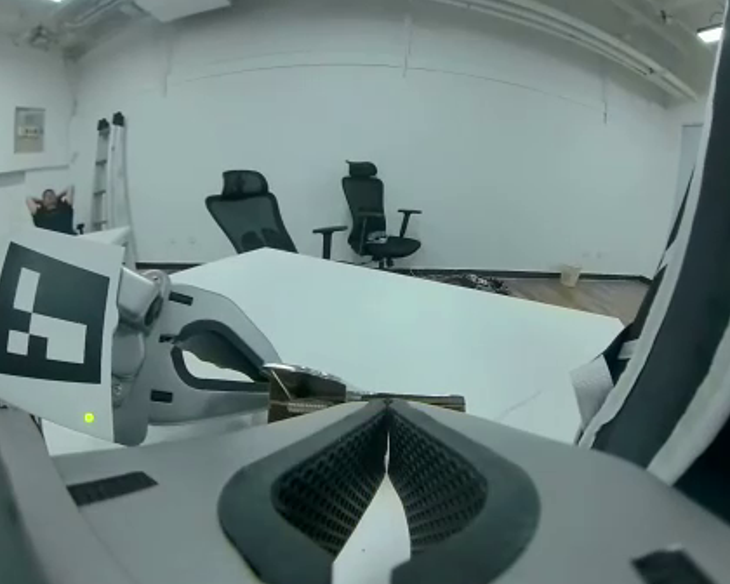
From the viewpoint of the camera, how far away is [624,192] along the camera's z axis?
2318 millimetres

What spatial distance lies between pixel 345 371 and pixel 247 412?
131 mm

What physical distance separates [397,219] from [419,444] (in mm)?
2650

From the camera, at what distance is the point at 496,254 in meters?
2.726

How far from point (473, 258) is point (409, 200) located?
0.980 meters

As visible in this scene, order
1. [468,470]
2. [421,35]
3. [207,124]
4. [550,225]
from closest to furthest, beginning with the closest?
[468,470] → [421,35] → [207,124] → [550,225]

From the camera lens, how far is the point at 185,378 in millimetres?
150

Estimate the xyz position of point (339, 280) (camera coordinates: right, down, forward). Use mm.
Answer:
(-53, -23, 543)

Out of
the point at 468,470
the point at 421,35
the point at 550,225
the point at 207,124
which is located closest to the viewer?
the point at 468,470

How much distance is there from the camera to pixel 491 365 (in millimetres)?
282

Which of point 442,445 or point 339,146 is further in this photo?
point 339,146

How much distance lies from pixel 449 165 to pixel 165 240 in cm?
328.9

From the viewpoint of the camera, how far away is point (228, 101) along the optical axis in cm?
212.0

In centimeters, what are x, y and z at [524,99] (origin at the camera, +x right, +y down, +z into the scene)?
(165.2, -202.6, 203.5)

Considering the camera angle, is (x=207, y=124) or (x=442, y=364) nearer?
(x=442, y=364)

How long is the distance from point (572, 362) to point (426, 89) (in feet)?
9.022

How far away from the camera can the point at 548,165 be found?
229.9cm

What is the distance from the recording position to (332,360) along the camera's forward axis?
0.990 ft

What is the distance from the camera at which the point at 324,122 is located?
7.270 ft

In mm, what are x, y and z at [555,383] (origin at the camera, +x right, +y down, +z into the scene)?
(208, 106, 241)

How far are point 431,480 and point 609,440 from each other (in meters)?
0.106

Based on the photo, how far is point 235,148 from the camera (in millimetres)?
2308

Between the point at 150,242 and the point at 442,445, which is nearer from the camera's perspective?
the point at 442,445
